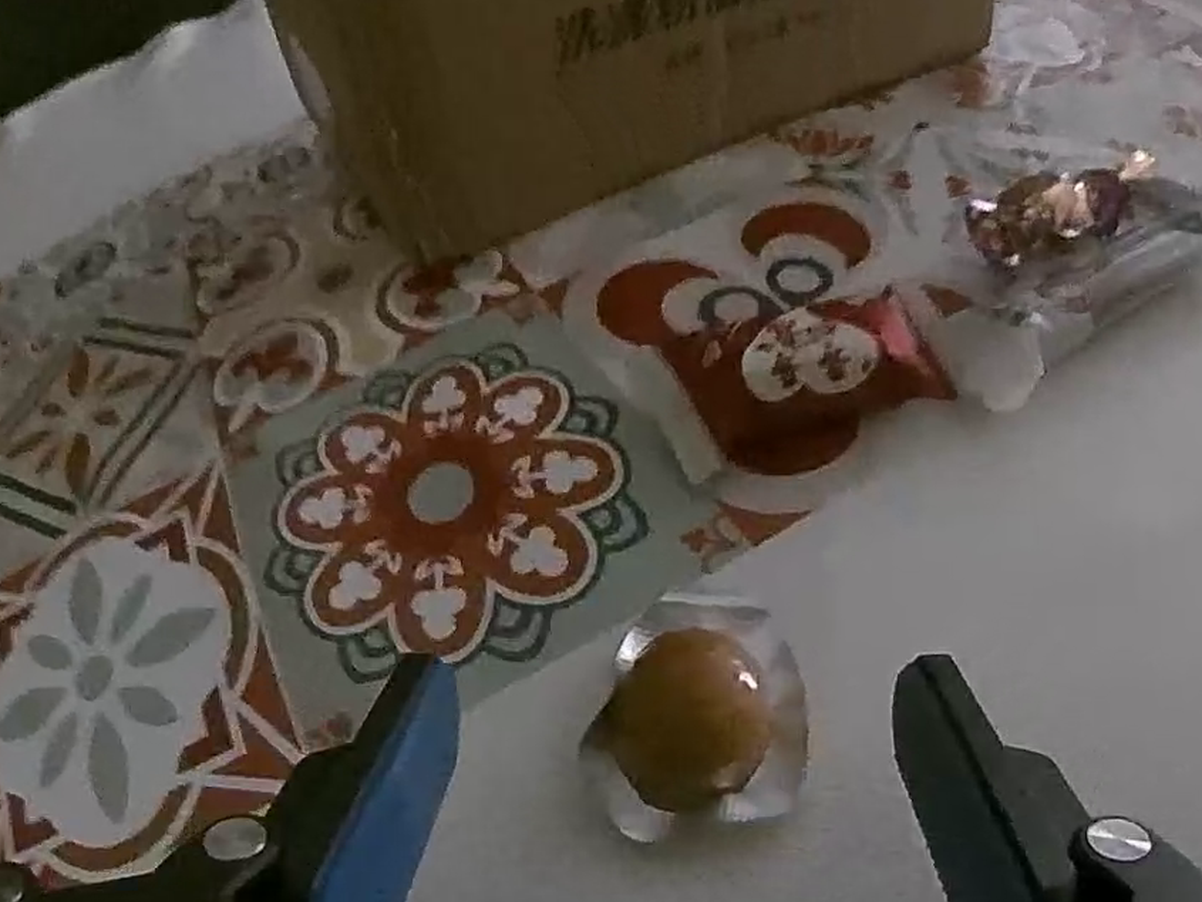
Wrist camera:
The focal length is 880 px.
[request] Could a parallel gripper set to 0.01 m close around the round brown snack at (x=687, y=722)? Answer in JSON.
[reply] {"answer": false}
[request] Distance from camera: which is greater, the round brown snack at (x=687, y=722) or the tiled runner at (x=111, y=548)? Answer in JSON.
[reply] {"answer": "tiled runner"}
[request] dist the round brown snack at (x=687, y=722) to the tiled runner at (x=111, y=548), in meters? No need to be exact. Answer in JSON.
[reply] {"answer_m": 0.15}
